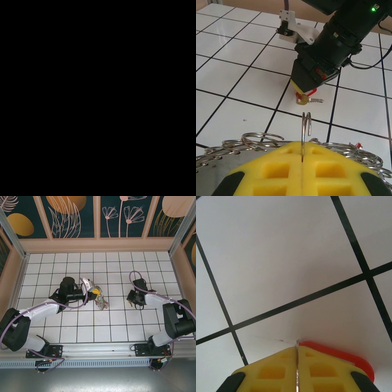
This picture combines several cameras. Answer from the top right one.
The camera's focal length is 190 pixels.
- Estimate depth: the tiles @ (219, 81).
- 385 mm
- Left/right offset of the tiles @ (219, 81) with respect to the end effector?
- left 167 mm
